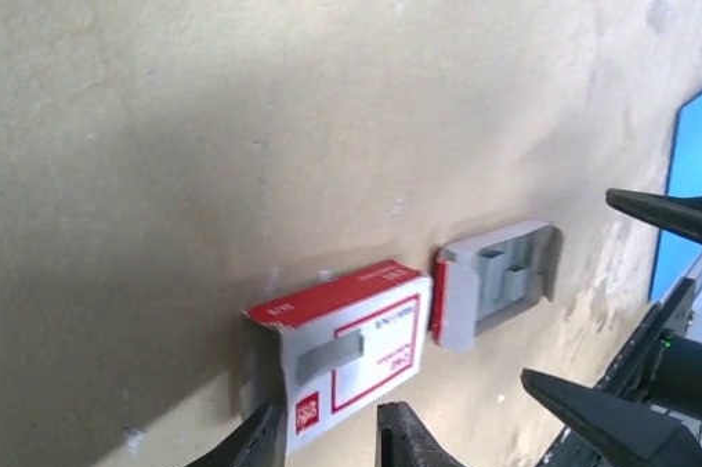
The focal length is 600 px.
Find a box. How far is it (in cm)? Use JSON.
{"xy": [337, 333], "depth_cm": 16.5}
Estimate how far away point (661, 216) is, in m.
0.198
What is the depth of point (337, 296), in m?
0.171
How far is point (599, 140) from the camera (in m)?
0.312
